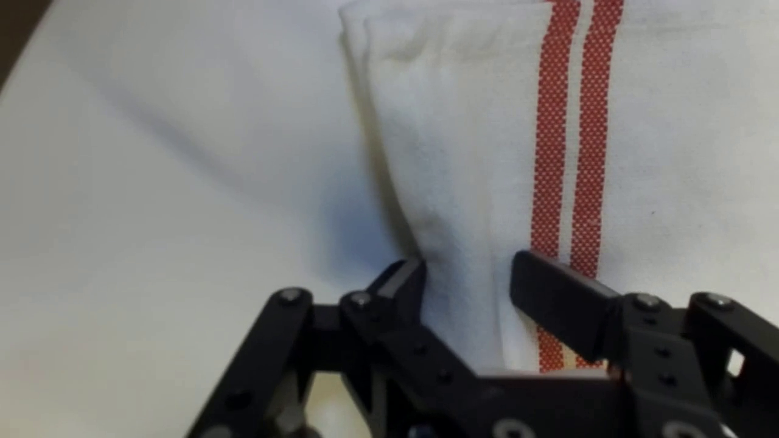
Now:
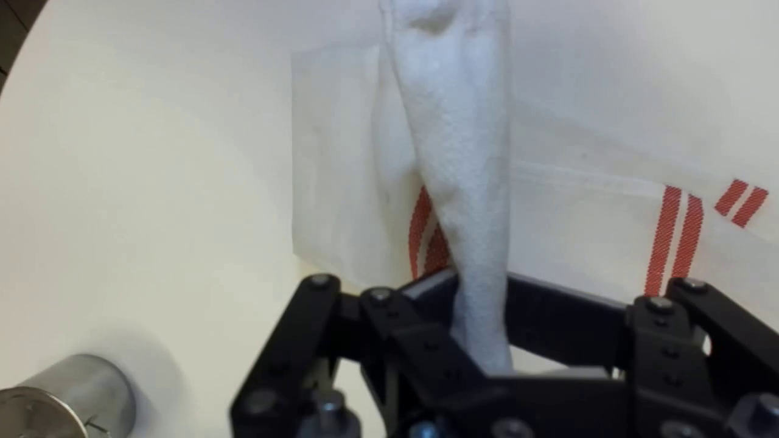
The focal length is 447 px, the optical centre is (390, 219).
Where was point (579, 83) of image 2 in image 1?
out of view
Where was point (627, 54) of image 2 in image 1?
out of view
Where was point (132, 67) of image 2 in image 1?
[168, 395]
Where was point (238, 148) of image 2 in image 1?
out of view
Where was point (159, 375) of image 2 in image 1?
out of view
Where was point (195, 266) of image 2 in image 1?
out of view
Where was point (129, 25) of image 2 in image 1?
[132, 319]
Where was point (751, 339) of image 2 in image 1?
on the gripper
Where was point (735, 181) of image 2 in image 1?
out of view
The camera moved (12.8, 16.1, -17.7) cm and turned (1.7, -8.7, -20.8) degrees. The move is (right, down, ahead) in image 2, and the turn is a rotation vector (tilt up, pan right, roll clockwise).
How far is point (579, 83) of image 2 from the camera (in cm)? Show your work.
In image 1: out of view, so can't triangulate
Depth by eye ≈ 30.5 cm
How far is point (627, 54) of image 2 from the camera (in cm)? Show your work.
In image 1: out of view, so can't triangulate
Depth by eye ≈ 29.8 cm
